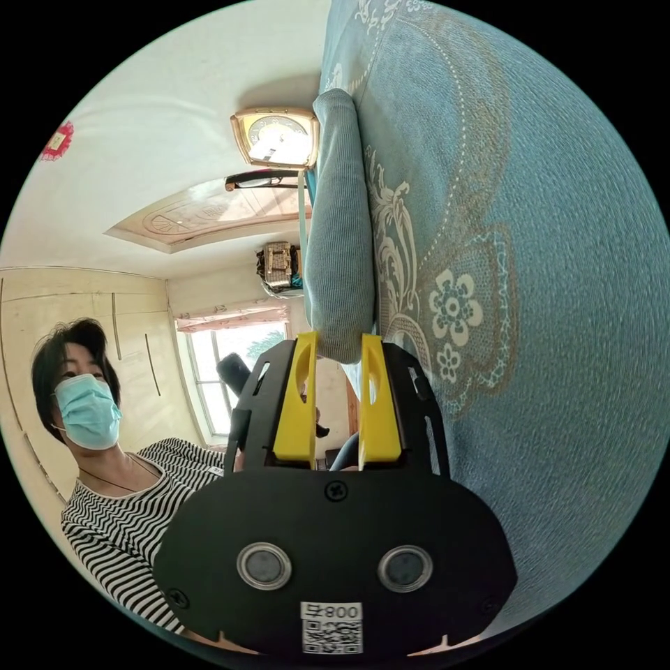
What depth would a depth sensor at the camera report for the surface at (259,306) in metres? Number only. 2.85
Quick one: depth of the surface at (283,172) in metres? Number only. 0.83
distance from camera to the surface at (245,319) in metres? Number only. 2.91
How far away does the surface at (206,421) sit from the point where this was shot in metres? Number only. 3.45
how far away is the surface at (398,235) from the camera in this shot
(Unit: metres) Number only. 0.13
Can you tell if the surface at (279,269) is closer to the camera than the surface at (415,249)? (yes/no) No
